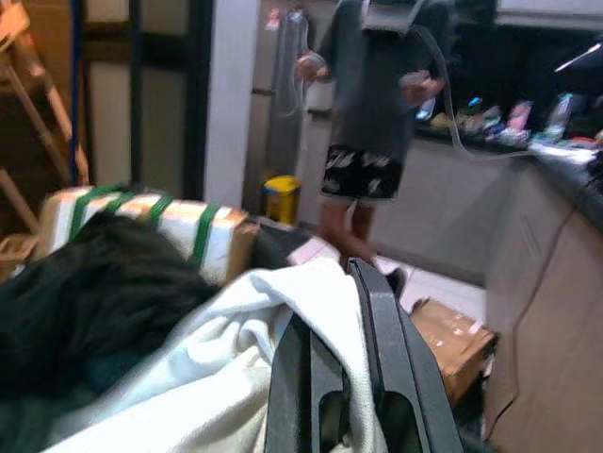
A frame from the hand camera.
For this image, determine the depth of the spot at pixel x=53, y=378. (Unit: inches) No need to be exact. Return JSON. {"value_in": 13}
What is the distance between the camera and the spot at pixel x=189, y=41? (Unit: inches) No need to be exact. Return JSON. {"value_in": 36}
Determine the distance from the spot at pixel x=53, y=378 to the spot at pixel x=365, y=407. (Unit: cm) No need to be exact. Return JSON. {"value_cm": 36}
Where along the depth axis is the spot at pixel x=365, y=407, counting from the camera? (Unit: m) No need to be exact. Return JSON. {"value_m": 0.07}
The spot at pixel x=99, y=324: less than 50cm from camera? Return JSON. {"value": true}
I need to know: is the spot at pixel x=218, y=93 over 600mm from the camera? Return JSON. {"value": true}
